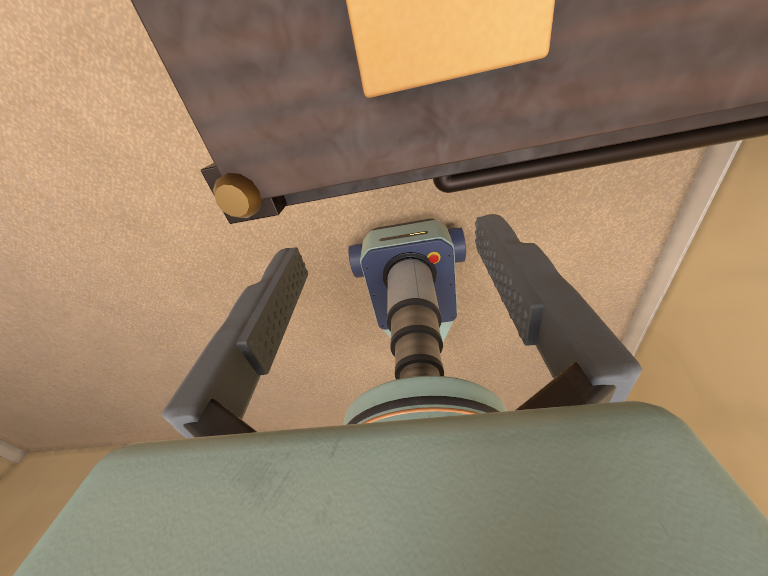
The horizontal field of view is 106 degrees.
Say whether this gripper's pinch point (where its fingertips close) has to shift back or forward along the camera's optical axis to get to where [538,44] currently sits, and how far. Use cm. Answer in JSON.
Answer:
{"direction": "forward", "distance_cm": 7.3}

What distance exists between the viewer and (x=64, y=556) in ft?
0.116

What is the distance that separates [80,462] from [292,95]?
358.1 cm

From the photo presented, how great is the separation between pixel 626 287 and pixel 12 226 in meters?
2.754

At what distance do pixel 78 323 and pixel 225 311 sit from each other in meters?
0.845

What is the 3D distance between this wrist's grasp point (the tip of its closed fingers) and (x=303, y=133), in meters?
0.222

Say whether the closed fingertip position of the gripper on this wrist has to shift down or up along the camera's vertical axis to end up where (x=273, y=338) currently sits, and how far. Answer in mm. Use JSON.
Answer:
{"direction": "down", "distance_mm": 37}

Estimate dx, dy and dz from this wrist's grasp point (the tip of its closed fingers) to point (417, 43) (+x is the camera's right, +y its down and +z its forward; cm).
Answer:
(2.3, -15.8, 7.4)

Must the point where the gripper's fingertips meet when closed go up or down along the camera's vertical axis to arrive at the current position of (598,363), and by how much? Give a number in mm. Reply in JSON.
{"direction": "down", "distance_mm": 34}

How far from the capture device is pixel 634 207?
1136 mm

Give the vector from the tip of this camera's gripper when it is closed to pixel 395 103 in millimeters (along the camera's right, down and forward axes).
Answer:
(10, -156, 138)

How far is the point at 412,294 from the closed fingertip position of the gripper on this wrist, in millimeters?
711

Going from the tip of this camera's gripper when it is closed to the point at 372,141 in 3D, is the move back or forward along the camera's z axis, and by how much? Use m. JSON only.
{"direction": "forward", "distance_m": 0.158}

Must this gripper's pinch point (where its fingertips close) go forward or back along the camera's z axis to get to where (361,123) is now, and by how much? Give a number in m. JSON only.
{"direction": "forward", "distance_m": 0.149}

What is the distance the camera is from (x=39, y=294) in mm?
1448

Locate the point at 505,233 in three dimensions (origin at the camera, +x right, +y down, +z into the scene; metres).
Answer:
(0.045, -0.020, 0.107)

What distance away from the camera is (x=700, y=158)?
102.5cm

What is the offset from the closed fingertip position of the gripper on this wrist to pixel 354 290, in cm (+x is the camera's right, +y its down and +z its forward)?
(-14.5, 3.1, 127.1)

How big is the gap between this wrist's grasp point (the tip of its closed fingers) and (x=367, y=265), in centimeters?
90.3

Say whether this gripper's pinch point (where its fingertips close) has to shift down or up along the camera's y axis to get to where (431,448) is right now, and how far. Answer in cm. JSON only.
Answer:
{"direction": "down", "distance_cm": 4.0}
